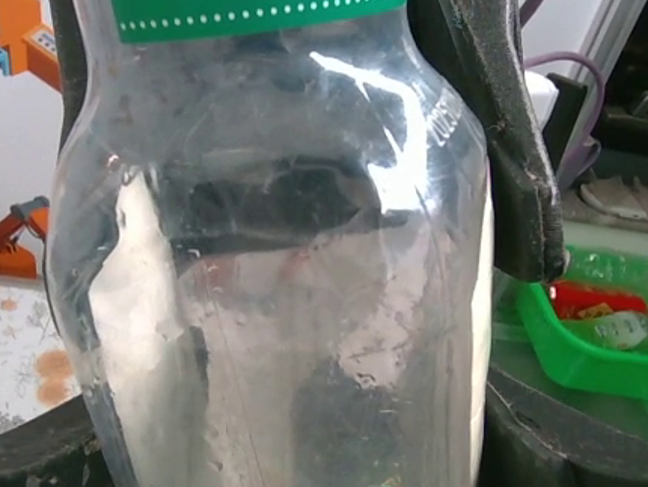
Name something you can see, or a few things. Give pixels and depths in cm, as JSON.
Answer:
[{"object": "green tray", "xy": [636, 359], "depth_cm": 72.7}]

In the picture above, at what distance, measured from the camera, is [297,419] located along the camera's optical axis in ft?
0.246

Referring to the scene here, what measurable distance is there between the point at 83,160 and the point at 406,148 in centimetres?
4.1

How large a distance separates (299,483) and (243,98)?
0.050 m

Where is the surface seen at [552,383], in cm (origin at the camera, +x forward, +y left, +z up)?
(79.6, -31.0, -19.1)

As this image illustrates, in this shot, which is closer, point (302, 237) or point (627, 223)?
point (302, 237)

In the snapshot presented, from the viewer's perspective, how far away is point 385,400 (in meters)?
0.076

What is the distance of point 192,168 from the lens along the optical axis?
0.071m

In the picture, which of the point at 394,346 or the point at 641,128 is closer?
the point at 394,346

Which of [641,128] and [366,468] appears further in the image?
[641,128]

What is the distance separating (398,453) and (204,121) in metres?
0.050

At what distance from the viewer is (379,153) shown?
7.0 centimetres

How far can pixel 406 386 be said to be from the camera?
7.6cm

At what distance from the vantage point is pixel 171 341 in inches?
2.86

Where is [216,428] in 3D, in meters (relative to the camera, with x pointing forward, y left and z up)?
(0.075, 0.014, -0.024)

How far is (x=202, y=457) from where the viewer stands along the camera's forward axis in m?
0.076

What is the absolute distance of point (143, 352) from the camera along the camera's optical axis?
0.073 m
